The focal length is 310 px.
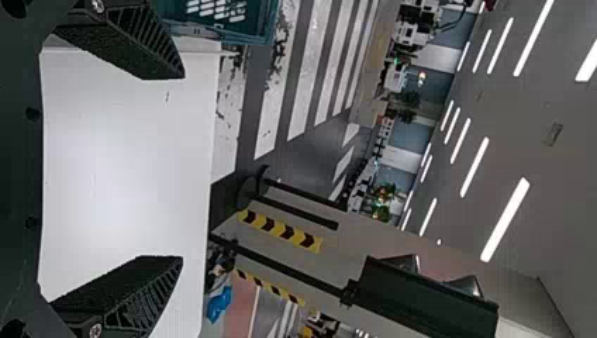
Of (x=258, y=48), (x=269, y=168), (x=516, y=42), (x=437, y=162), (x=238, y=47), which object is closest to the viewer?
(x=238, y=47)

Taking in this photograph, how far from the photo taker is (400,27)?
792.6 cm

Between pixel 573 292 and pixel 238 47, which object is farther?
pixel 573 292

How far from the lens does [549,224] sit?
112.47 inches

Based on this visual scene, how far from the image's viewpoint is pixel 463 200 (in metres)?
5.845

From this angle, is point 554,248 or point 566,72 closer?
point 554,248

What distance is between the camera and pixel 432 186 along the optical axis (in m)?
9.414

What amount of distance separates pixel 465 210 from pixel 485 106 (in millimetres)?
2615

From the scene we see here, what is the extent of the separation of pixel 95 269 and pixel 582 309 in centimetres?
301.4

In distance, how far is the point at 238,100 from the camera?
2.187 metres

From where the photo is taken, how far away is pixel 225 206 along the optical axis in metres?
2.531

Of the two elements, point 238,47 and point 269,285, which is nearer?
point 238,47

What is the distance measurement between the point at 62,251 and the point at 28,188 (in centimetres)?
38.1

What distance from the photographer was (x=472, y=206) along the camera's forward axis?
5.251 meters

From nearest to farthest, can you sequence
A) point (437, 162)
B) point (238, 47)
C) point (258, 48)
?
1. point (238, 47)
2. point (258, 48)
3. point (437, 162)

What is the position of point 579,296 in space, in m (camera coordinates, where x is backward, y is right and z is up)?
(-2.225, 2.058, -0.946)

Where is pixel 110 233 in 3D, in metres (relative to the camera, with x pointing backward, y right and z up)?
(-0.485, -0.301, -0.105)

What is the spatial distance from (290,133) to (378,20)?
409.3cm

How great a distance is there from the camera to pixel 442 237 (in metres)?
6.304

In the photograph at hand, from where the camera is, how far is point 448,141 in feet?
31.183

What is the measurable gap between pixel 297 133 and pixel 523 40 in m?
4.964

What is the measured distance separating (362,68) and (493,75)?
3112mm

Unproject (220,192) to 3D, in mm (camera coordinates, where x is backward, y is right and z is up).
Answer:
(-2370, -607, -191)
